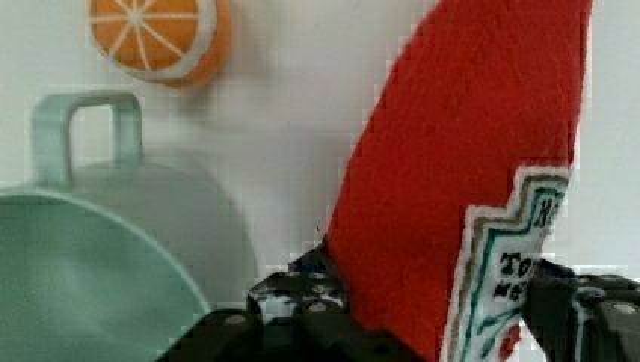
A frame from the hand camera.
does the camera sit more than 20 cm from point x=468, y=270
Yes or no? no
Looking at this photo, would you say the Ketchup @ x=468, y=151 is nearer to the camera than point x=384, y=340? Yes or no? no
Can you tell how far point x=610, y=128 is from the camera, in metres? 0.204
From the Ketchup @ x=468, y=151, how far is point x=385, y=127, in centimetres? 2.5
